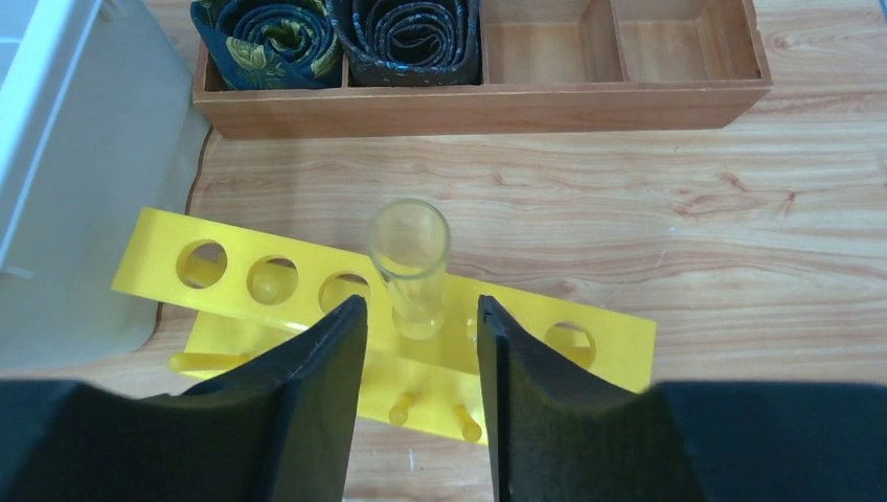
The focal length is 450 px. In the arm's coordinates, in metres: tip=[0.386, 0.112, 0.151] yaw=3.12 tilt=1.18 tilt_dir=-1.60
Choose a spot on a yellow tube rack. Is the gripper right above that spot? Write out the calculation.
Yellow tube rack: at (259, 290)
Spot straight below the gripper: (423, 318)
Gap right in the image ≈ -0.071 m
Gap up in the image ≈ 0.014 m
Image right, in the arm's axes = (cos(yaw), sin(yaw)) = (cos(3.12), sin(3.12)) = (-1.000, 0.022)
Image up, in the arm's axes = (-sin(yaw), cos(yaw)) = (-0.022, -1.000)
Move = gap right × image right + gap up × image up = -0.071 × (-1.000, 0.022) + 0.014 × (-0.022, -1.000) = (0.071, -0.016) m
New position = tip + move = (0.386, 0.112) + (0.071, -0.016) = (0.457, 0.096) m
Distance to move = √(0.071² + (-0.016)²) = 0.073 m
Lined up (within 0.02 m)? 0.073 ≥ 0.02, so no
